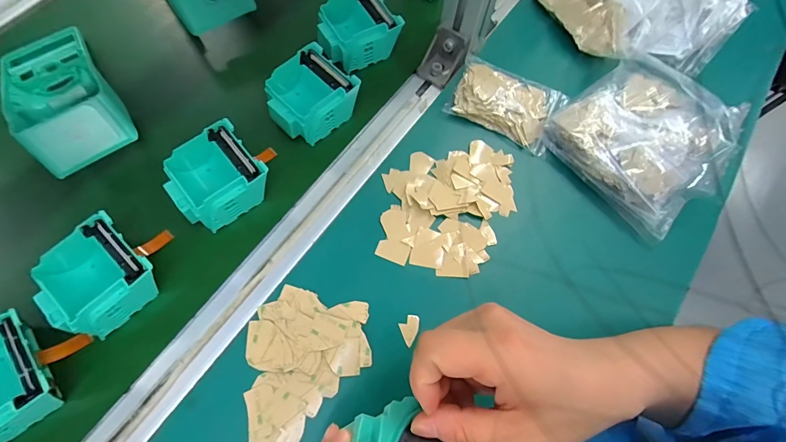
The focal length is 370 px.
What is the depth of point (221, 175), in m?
0.317
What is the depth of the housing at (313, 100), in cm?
37.3
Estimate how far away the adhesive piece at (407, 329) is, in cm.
31.3
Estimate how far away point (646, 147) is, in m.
0.345
